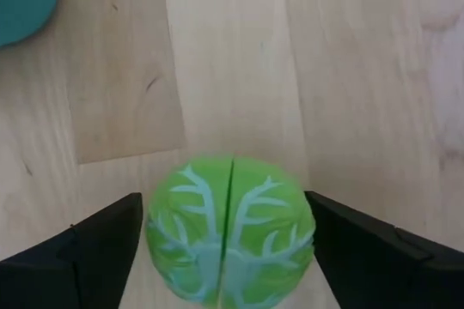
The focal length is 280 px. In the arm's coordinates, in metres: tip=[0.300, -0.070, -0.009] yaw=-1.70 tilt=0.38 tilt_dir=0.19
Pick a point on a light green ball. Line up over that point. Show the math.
Light green ball: pixel (228, 231)
Going straight down, the gripper lands at: (221, 203)
Offset right in the picture ≈ 0.003 m
Offset up in the picture ≈ -0.002 m
Picture right, in the arm's axes = (cos(yaw), sin(yaw)) = (cos(-1.70), sin(-1.70)) = (-0.129, -0.992)
Picture up, in the arm's axes = (-sin(yaw), cos(yaw)) = (0.992, -0.129)
Move = offset right · picture right + offset up · picture up = 0.003 · (-0.129, -0.992) + (-0.002) · (0.992, -0.129) = (-0.002, -0.003) m
New position = tip + move = (0.300, -0.070) + (-0.002, -0.003) = (0.298, -0.073) m
Length of the move = √((-0.002)² + (-0.003)²) = 0.004 m
Lined up to begin with (within 0.02 m)? 0.004 < 0.02, so yes
